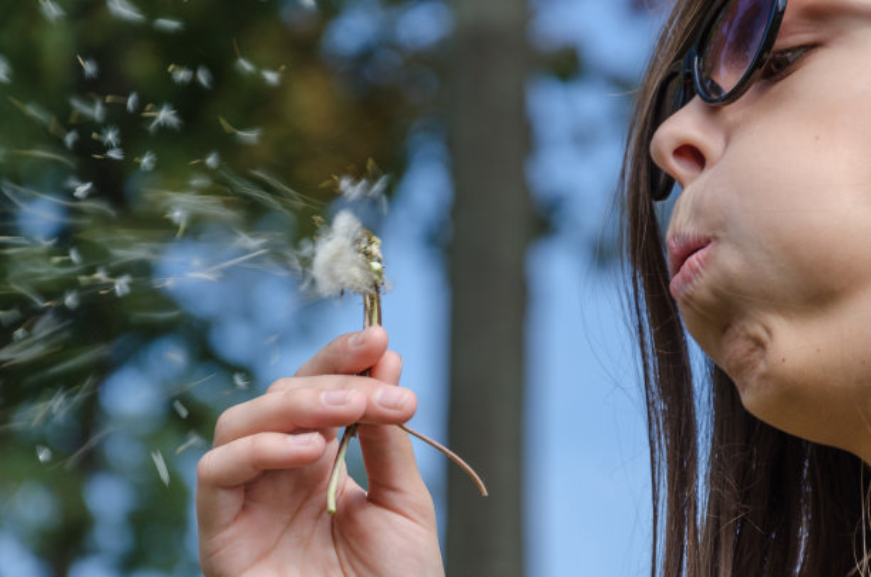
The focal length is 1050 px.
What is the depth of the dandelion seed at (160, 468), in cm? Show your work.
Opposite edges: (153, 451), (168, 486)
Real size ≈ 12.4 cm
Apparent size = √((168 - 153)² + (486 - 451)²) = 38 px
Distance = focal length · real size / apparent size = 1050 · 12.4 / 38 = 342.6 cm
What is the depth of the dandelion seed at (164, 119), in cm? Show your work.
Opposite edges: (142, 116), (179, 116)
Real size ≈ 10.0 cm
Apparent size = 179 - 142 = 37 px
Distance = focal length · real size / apparent size = 1050 · 10.0 / 37 = 283.8 cm
